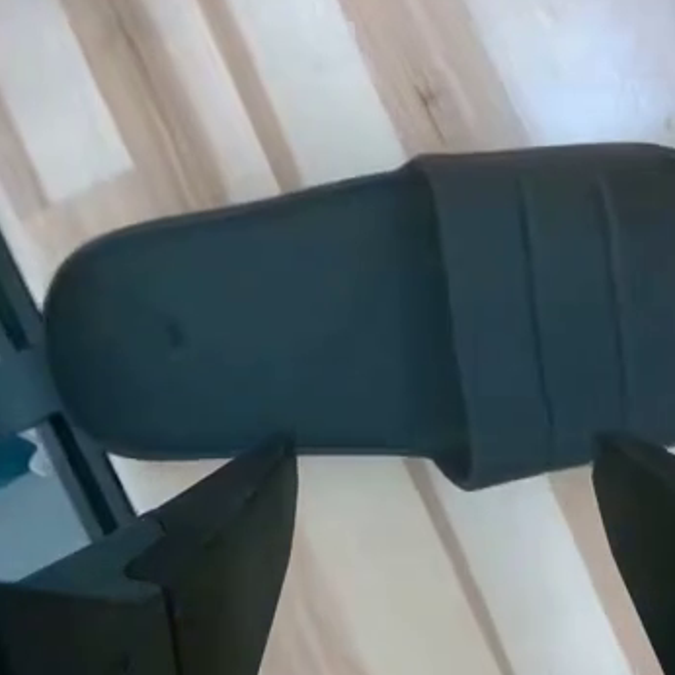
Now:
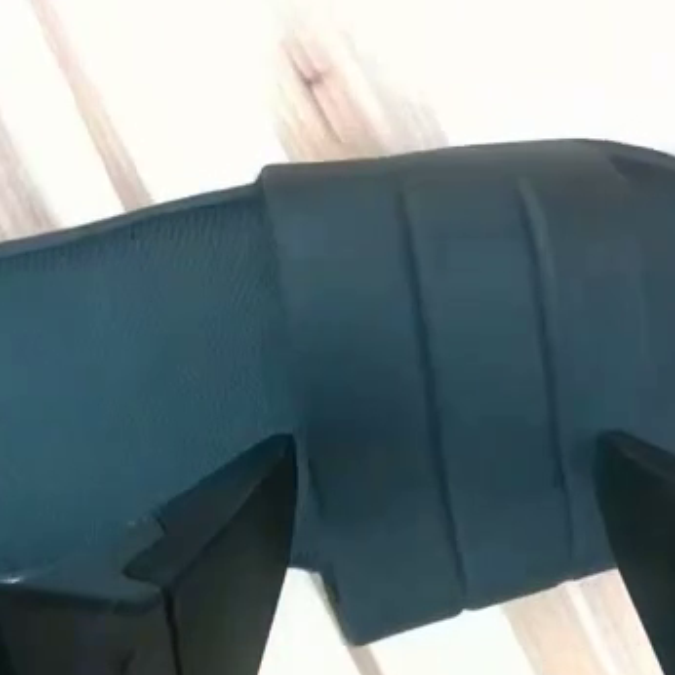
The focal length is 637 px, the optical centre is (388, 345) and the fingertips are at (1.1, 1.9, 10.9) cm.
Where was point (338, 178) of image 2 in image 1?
[474, 169]
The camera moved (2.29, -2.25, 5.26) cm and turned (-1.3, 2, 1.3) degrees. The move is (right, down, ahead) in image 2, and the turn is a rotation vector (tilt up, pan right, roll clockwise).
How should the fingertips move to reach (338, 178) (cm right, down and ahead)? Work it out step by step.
Same point in image 1: (474, 169)
Lens distortion: small
With the camera's turn undone = (474, 169) rotated by (1.3, -2, -1.3) degrees = (448, 152)
Shift in x = 448 - 338 = 110 px
Pixels from centre = 448 - 388 = 60 px
Depth = (focal length * move right - pixels from centre * move ahead) / shift = (637 * 2.29 - 60 * 5.26) / 110 = (1458.73 - 315.6) / 110 = 1143.13 / 110 = 10.4 cm
Right of the camera = (x - centre x) * depth / focal length = (338 - 388) * 10.4 / 637 = -0.8 cm
Down from the camera = (y - centre y) * depth / focal length = (178 - 345) * 10.4 / 637 = -2.7 cm
Offset = (right, down, depth) - fingertips = (-0.8, -2.7, 10.4) - (1.1, 1.9, 10.9) = (-1.9, -4.6, -0.5) cm
Would the fingertips close on that exact spot? no
